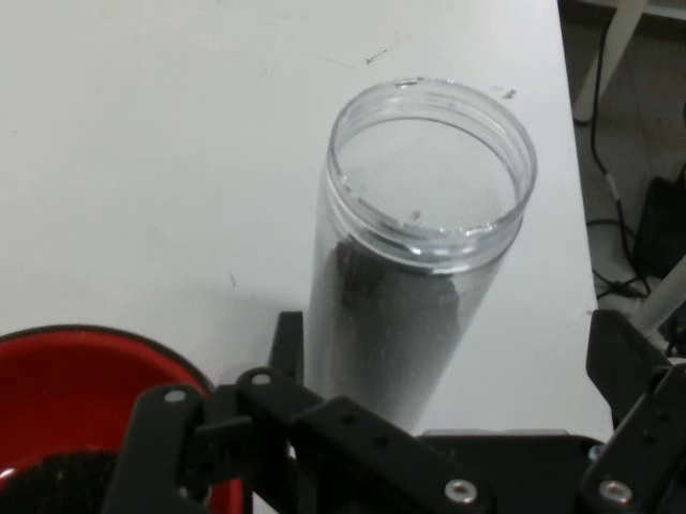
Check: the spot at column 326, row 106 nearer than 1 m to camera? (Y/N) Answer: Y.
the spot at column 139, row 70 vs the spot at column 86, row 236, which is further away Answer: The spot at column 139, row 70.
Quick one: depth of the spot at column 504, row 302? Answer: 0.365 m.
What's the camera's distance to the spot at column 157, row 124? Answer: 0.421 m.
